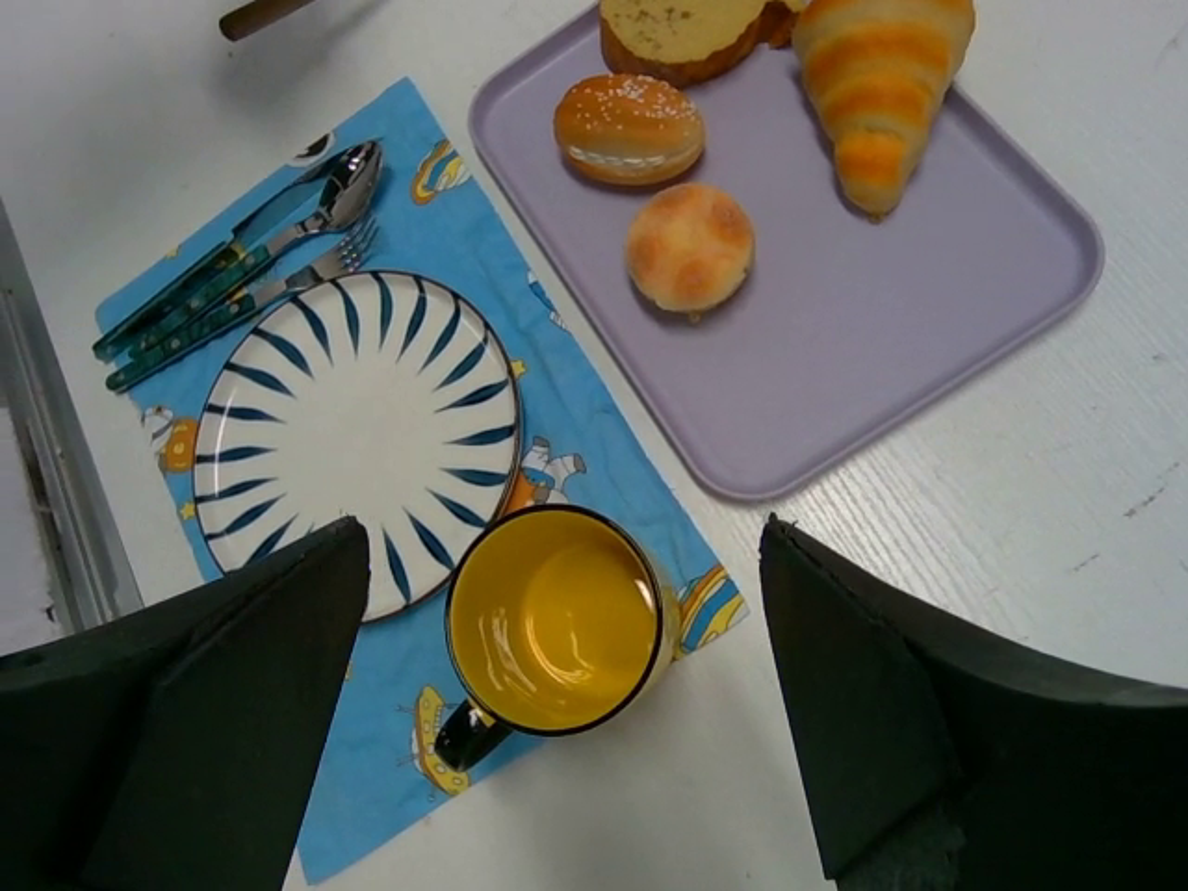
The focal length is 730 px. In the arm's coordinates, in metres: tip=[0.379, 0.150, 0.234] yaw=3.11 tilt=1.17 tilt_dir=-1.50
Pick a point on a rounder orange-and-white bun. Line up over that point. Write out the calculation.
Rounder orange-and-white bun: pixel (624, 129)
Spot straight below the gripper: (654, 593)
Gap right in the picture ≈ -0.019 m
Gap up in the picture ≈ 0.241 m
Picture right, in the arm's axes = (cos(yaw), sin(yaw)) = (cos(3.11), sin(3.11)) = (-1.000, 0.032)
Picture up, in the arm's axes = (-sin(yaw), cos(yaw)) = (-0.032, -1.000)
Move = gap right × picture right + gap up × picture up = -0.019 × (-1.000, 0.032) + 0.241 × (-0.032, -1.000) = (0.011, -0.242) m
Goal = tip + move = (0.379, 0.150) + (0.011, -0.242) = (0.390, -0.092) m
Length of the move = √(0.011² + (-0.242)²) = 0.242 m
Lined up already (within 0.02 m)? 0.242 ≥ 0.02, so no
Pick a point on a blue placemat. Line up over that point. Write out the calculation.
Blue placemat: pixel (381, 780)
Spot straight below the gripper: (654, 593)
Gap right in the picture ≈ -0.153 m
Gap up in the picture ≈ -0.085 m
Picture right, in the arm's axes = (cos(yaw), sin(yaw)) = (cos(3.11), sin(3.11)) = (-1.000, 0.032)
Picture up, in the arm's axes = (-sin(yaw), cos(yaw)) = (-0.032, -1.000)
Move = gap right × picture right + gap up × picture up = -0.153 × (-1.000, 0.032) + (-0.085) × (-0.032, -1.000) = (0.156, 0.080) m
Goal = tip + move = (0.379, 0.150) + (0.156, 0.080) = (0.535, 0.230) m
Length of the move = √(0.156² + 0.080²) = 0.175 m
Lined up already (within 0.02 m)? 0.175 ≥ 0.02, so no
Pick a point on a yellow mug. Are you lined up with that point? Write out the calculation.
Yellow mug: pixel (563, 617)
Spot straight below the gripper: (654, 593)
Gap right in the picture ≈ -0.056 m
Gap up in the picture ≈ -0.004 m
Picture right, in the arm's axes = (cos(yaw), sin(yaw)) = (cos(3.11), sin(3.11)) = (-1.000, 0.032)
Picture up, in the arm's axes = (-sin(yaw), cos(yaw)) = (-0.032, -1.000)
Move = gap right × picture right + gap up × picture up = -0.056 × (-1.000, 0.032) + (-0.004) × (-0.032, -1.000) = (0.056, 0.002) m
Goal = tip + move = (0.379, 0.150) + (0.056, 0.002) = (0.435, 0.152) m
Length of the move = √(0.056² + 0.002²) = 0.056 m
Lined up (within 0.02 m)? 0.056 ≥ 0.02, so no
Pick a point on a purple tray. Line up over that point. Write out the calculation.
Purple tray: pixel (860, 320)
Spot straight below the gripper: (654, 593)
Gap right in the picture ≈ 0.094 m
Gap up in the picture ≈ 0.141 m
Picture right, in the arm's axes = (cos(yaw), sin(yaw)) = (cos(3.11), sin(3.11)) = (-1.000, 0.032)
Picture up, in the arm's axes = (-sin(yaw), cos(yaw)) = (-0.032, -1.000)
Move = gap right × picture right + gap up × picture up = 0.094 × (-1.000, 0.032) + 0.141 × (-0.032, -1.000) = (-0.099, -0.138) m
Goal = tip + move = (0.379, 0.150) + (-0.099, -0.138) = (0.280, 0.012) m
Length of the move = √((-0.099)² + (-0.138)²) = 0.170 m
Lined up already (within 0.02 m)? 0.170 ≥ 0.02, so no
